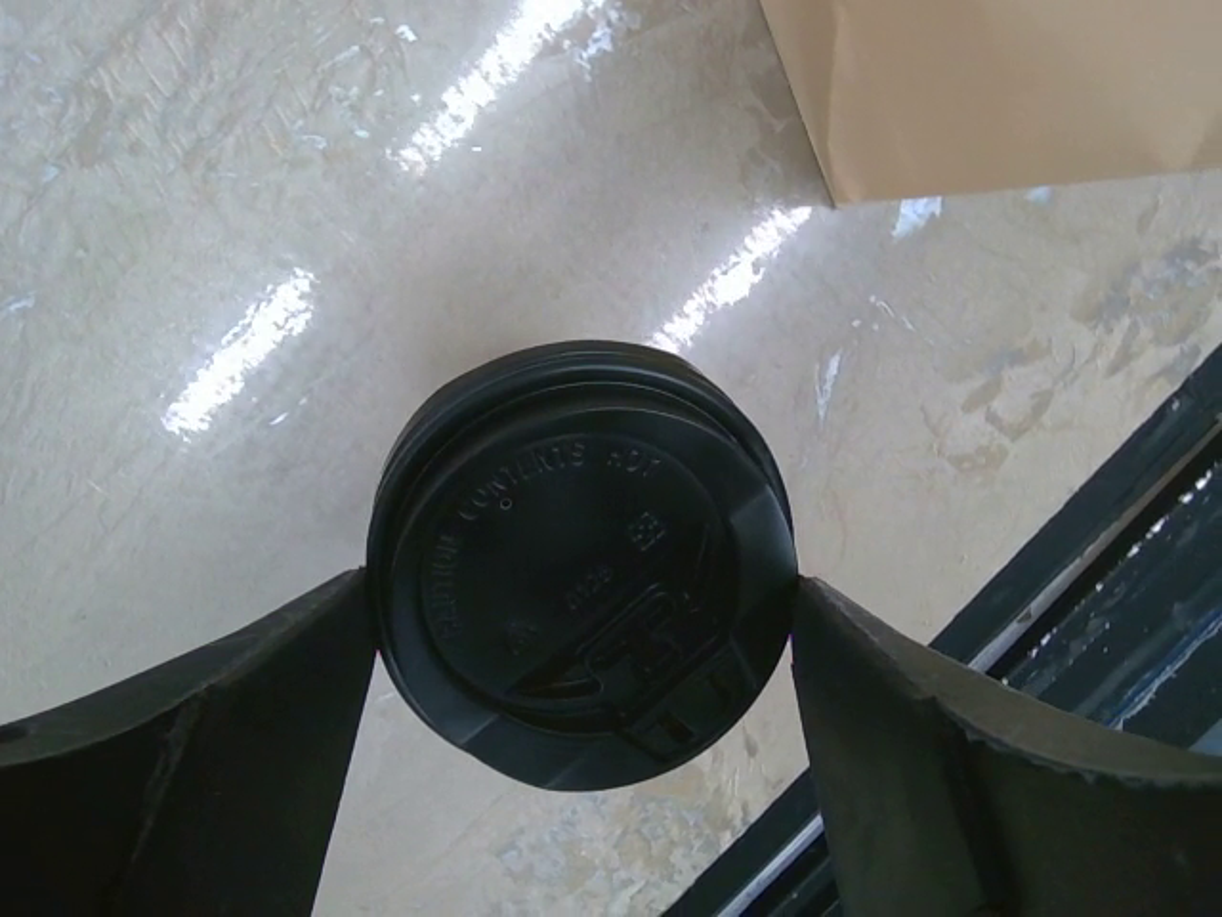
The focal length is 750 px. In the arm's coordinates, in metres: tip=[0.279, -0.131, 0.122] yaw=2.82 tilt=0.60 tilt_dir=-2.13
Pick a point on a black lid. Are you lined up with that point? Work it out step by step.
Black lid: at (583, 562)
Where the gripper would land if lowered straight down: (582, 587)
Gap right in the image ≈ -0.002 m
Gap up in the image ≈ 0.011 m
Image right, in the arm's axes = (cos(yaw), sin(yaw)) = (cos(2.82), sin(2.82)) = (-0.949, 0.316)
Image up, in the arm's axes = (-sin(yaw), cos(yaw)) = (-0.316, -0.949)
Move = gap right × image right + gap up × image up = -0.002 × (-0.949, 0.316) + 0.011 × (-0.316, -0.949) = (-0.002, -0.011) m
Goal = tip + move = (0.279, -0.131) + (-0.002, -0.011) = (0.277, -0.142) m
Distance to move = √((-0.002)² + (-0.011)²) = 0.011 m
Lined up (within 0.02 m)? 0.011 < 0.02, so yes
